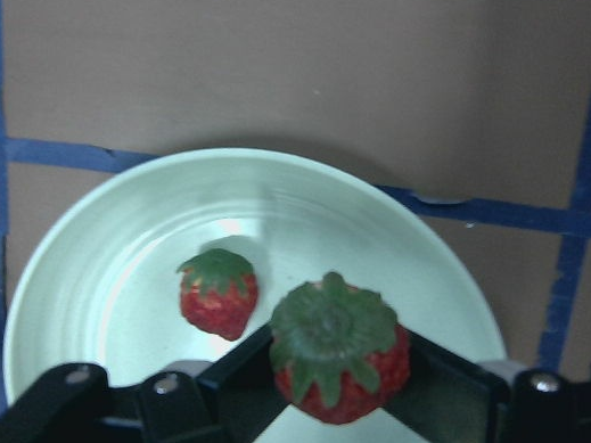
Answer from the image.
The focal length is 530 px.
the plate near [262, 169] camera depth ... 191 mm
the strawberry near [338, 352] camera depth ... 121 mm
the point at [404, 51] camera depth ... 195 mm
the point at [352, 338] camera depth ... 124 mm
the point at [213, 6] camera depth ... 198 mm
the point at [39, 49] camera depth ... 209 mm
